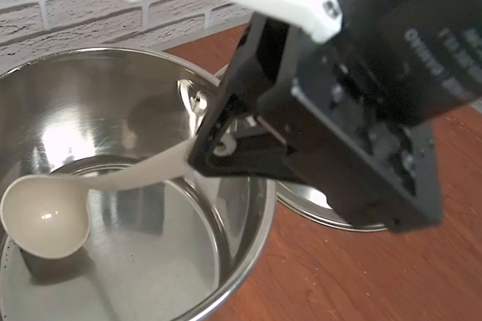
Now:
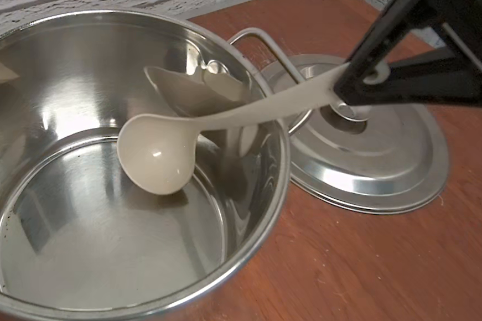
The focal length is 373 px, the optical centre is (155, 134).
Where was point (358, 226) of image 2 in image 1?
[345, 243]
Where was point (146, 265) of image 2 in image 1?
[143, 291]
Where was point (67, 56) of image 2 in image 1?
[62, 88]
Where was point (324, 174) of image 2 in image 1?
[312, 194]
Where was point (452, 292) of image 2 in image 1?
[437, 305]
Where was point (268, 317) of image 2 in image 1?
out of view
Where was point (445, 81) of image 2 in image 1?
moved
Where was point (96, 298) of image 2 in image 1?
out of view
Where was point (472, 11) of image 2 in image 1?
moved
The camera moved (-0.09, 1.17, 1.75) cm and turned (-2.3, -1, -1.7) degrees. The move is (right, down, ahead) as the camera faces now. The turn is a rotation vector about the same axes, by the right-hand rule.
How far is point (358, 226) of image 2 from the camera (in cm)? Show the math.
In image 1: (345, 243)
Lens distortion: small, but non-square pixels can throw off triangulation
Depth ~ 40.6 cm
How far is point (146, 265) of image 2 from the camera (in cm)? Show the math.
In image 1: (143, 291)
Lens distortion: small, but non-square pixels can throw off triangulation
Depth ~ 36.3 cm
